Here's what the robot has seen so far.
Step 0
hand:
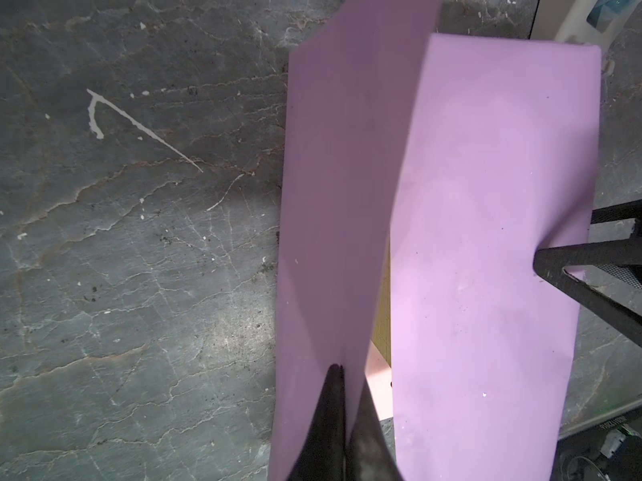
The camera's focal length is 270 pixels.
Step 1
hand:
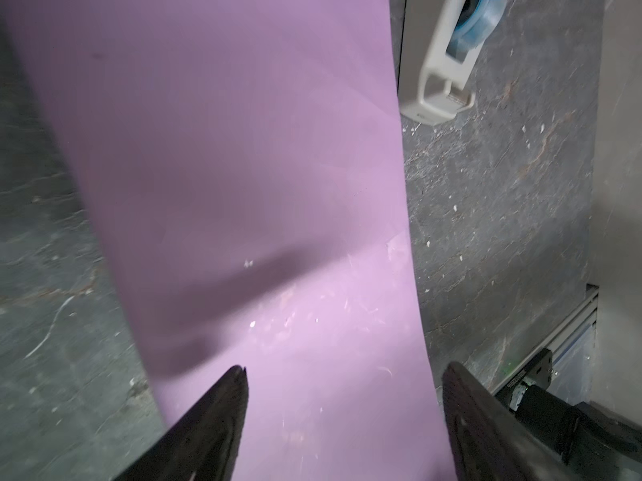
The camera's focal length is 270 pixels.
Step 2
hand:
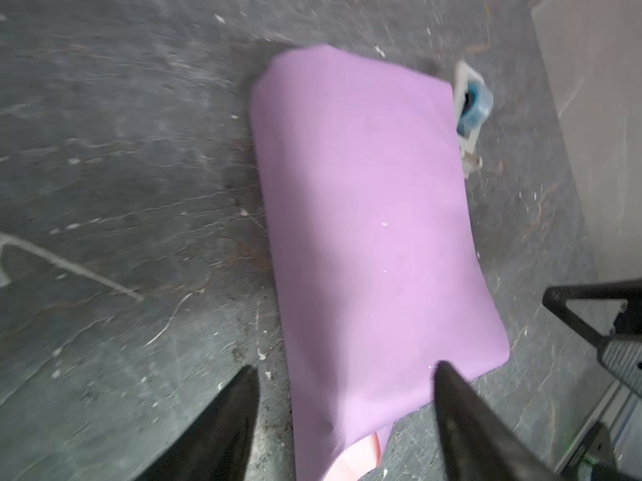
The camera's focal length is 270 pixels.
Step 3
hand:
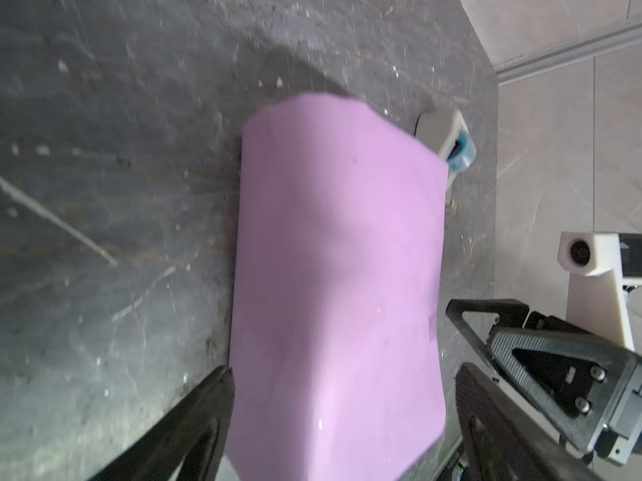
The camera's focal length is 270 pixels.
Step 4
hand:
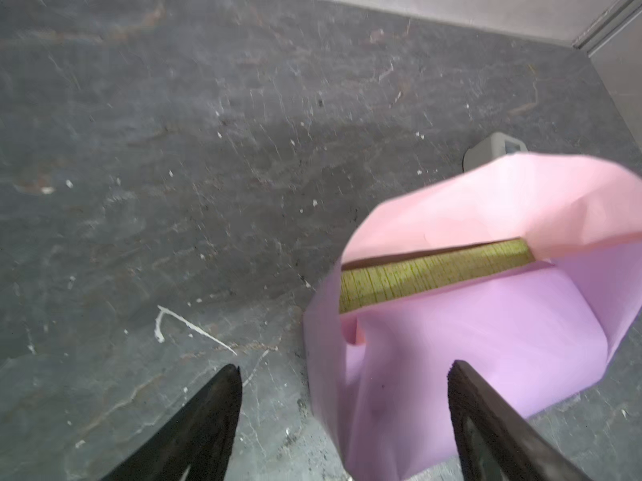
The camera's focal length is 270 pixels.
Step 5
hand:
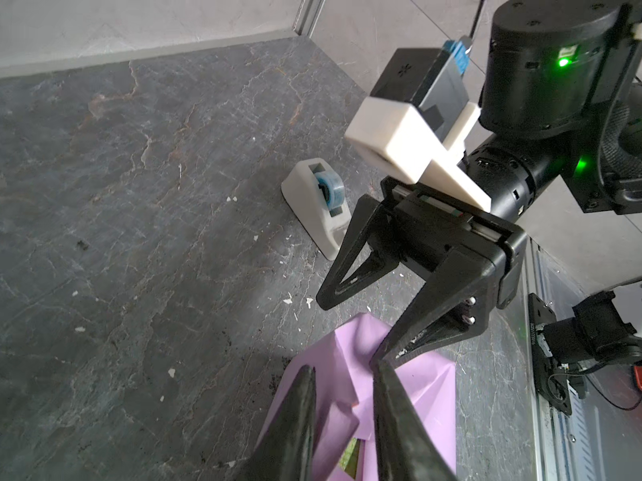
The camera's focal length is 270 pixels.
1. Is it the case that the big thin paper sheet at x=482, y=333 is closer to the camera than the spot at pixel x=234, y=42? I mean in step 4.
Yep.
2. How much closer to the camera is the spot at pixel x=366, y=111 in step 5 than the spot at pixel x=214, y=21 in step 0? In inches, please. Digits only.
2.2
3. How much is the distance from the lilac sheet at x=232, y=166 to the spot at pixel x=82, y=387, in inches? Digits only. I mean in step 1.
6.0
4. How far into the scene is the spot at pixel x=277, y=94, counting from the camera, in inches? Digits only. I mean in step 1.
4.0
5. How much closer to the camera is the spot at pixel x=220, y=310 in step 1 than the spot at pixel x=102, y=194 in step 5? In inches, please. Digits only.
6.0
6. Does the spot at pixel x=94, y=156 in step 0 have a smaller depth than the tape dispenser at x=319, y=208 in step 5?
Yep.
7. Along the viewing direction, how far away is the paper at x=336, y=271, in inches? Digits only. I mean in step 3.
5.1
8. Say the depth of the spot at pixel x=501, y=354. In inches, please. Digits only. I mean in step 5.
15.9
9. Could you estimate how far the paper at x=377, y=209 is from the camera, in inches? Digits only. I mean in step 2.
6.0
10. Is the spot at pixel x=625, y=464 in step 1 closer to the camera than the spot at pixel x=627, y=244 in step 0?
Nope.
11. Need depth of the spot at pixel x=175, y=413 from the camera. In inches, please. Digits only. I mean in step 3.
3.0
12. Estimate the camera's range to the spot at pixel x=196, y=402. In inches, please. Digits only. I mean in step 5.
8.8
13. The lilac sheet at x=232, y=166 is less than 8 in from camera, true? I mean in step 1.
Yep.
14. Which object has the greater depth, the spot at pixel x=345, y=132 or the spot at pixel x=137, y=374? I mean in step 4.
spot at pixel x=345, y=132
